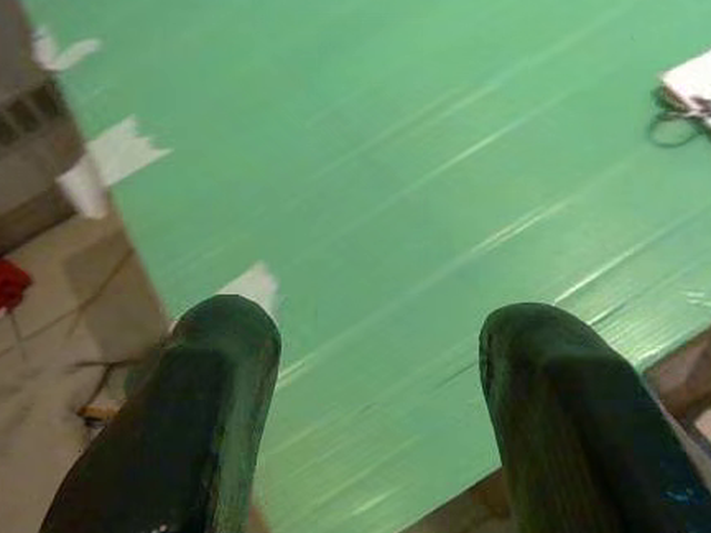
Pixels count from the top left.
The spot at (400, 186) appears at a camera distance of 0.295 m.
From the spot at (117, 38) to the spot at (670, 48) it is 0.312 m.
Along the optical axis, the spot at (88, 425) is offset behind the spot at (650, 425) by 0.748 m.
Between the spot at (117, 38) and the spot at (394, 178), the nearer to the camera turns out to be the spot at (394, 178).
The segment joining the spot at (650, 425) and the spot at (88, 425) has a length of 0.851 m.
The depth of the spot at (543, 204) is 0.274 m.
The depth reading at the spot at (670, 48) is 0.303 m.
